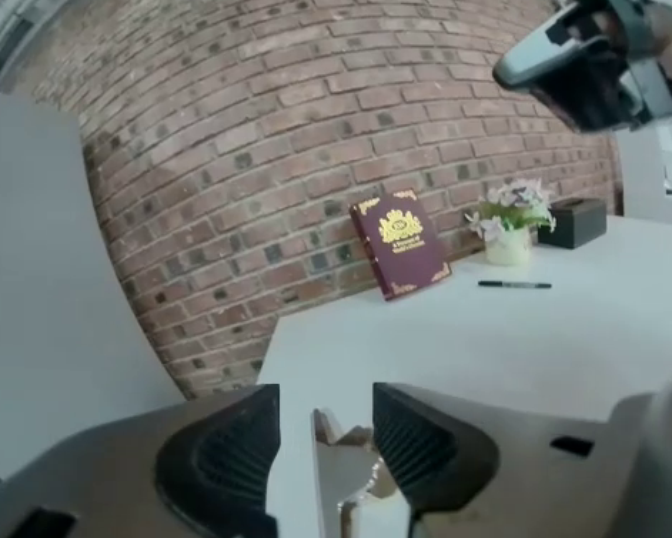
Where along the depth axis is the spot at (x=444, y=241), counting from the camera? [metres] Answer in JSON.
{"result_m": 0.557}
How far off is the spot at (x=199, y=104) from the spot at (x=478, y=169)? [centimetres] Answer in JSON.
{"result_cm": 76.4}
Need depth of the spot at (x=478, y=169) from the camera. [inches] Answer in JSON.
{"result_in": 20.5}
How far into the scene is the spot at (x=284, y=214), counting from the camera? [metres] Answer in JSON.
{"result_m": 0.494}
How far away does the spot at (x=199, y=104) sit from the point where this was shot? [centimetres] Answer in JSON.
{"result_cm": 39.8}
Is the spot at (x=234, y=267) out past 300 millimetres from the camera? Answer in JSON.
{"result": true}
